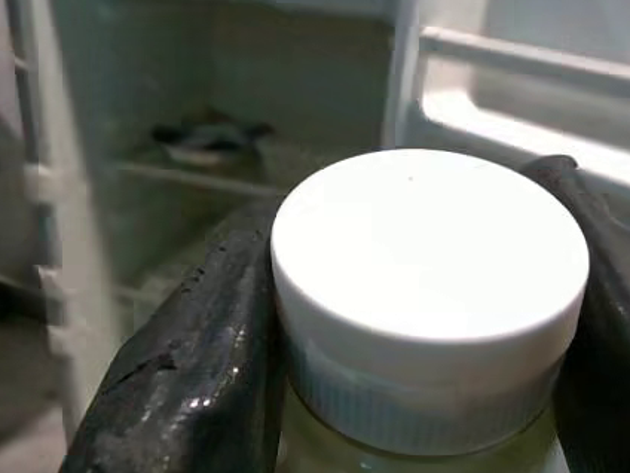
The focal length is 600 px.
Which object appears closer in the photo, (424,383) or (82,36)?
(424,383)

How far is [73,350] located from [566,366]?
0.727 m

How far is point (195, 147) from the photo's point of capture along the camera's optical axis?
690 mm

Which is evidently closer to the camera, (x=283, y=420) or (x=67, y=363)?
(x=283, y=420)

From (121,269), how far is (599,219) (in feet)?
2.433

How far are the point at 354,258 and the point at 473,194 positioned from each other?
2.0 cm

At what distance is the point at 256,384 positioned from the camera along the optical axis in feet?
0.225

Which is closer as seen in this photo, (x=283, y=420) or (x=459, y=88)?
(x=283, y=420)

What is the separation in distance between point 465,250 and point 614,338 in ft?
0.062

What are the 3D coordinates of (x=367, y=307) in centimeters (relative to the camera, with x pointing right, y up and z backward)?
(0.6, -0.7, -6.3)

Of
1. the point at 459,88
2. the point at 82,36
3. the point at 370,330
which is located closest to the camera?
the point at 370,330

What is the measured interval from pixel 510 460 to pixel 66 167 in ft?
2.117

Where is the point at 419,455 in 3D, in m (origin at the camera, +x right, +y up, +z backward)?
(0.012, -0.025, -0.071)

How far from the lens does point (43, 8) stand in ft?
1.887

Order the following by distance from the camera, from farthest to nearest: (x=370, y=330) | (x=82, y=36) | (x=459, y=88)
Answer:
(x=82, y=36), (x=459, y=88), (x=370, y=330)

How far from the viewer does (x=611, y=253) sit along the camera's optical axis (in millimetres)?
69

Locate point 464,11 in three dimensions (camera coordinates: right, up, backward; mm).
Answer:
(82, 124, -318)

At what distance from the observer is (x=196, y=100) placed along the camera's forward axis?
83.1 centimetres

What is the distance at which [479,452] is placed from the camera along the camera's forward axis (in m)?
0.071

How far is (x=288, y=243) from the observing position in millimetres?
72

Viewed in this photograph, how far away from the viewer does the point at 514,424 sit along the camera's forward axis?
70 mm

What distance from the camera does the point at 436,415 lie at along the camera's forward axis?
0.214 ft

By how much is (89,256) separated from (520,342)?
708mm
